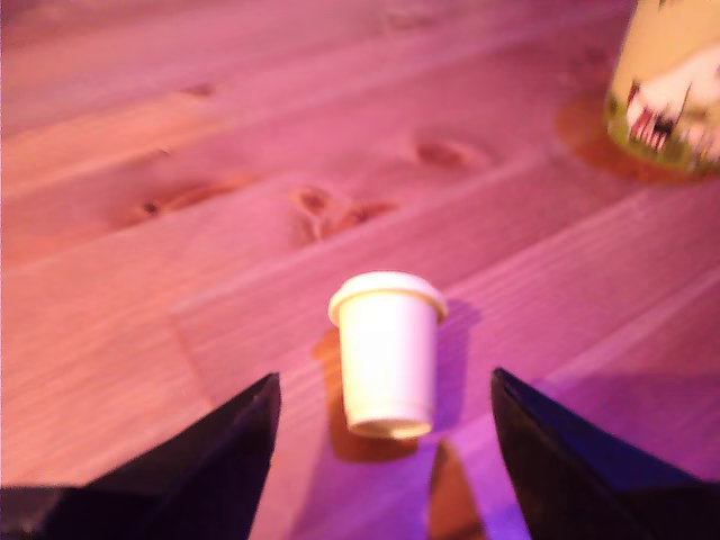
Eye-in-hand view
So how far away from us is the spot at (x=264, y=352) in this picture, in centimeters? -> Depth: 17.8 cm.
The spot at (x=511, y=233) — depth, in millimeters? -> Around 219 mm.
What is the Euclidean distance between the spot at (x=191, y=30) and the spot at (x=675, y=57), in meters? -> About 0.283 m apart.
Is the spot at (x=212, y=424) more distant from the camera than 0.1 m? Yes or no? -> No
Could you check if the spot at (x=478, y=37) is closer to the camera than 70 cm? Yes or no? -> Yes
